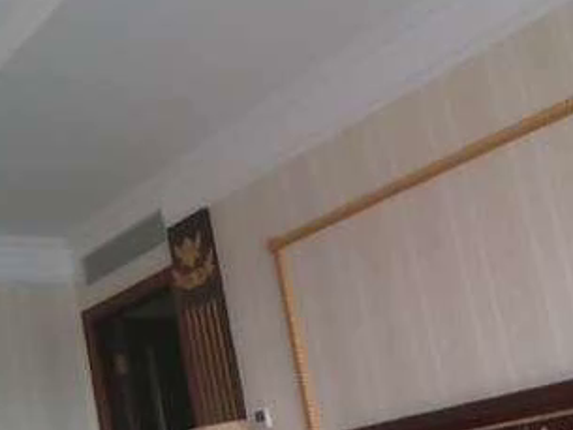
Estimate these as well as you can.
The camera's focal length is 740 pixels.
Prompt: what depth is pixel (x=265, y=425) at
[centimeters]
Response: Around 299.4 centimeters.

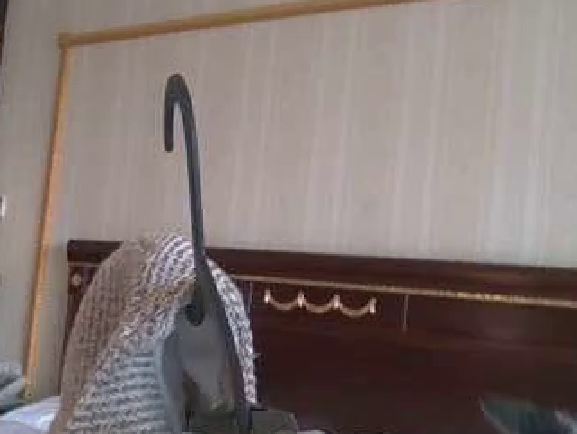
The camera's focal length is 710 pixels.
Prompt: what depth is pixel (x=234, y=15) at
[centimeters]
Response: Around 242.7 centimeters.

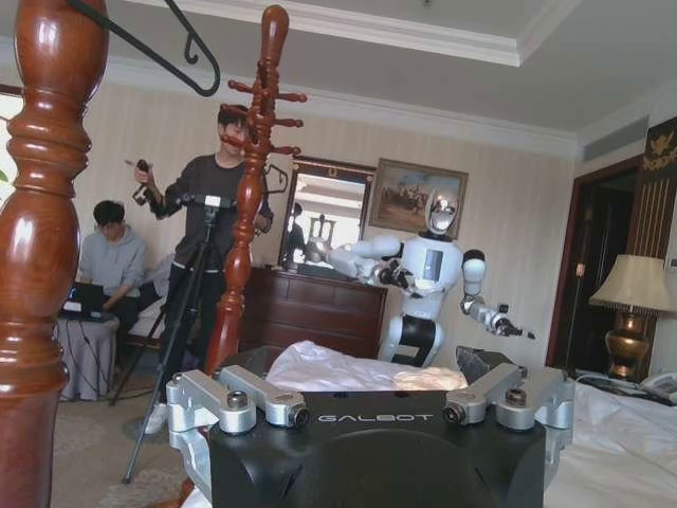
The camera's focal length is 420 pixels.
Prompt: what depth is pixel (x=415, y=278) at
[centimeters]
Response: Around 191.4 centimeters.

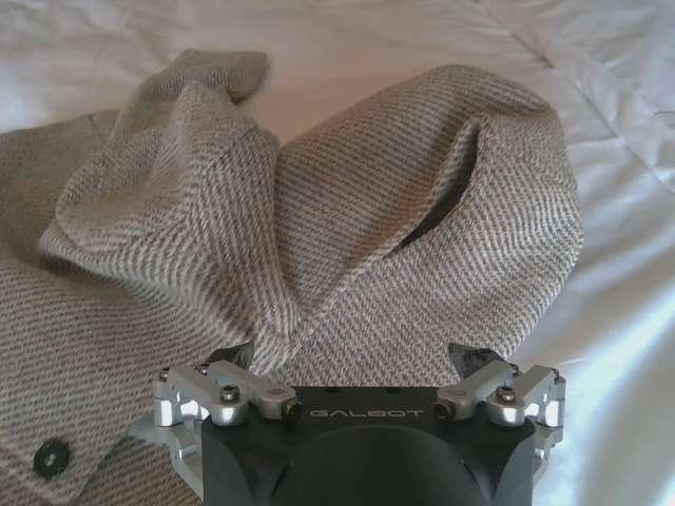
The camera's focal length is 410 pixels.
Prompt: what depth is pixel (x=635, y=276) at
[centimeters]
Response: Around 29.6 centimeters.

